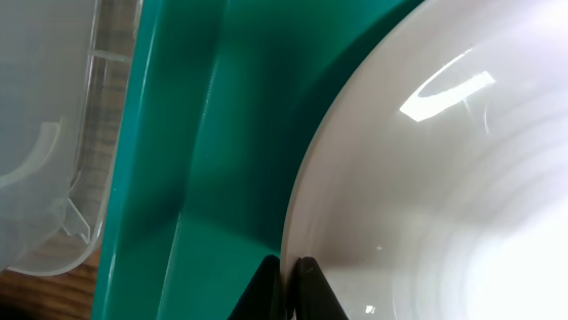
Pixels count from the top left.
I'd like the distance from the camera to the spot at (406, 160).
9 centimetres

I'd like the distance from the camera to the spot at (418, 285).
10 centimetres

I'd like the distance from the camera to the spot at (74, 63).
10 centimetres

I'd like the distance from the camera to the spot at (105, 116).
10 centimetres

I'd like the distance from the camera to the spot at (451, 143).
9 centimetres

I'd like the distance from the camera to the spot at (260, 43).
9 centimetres

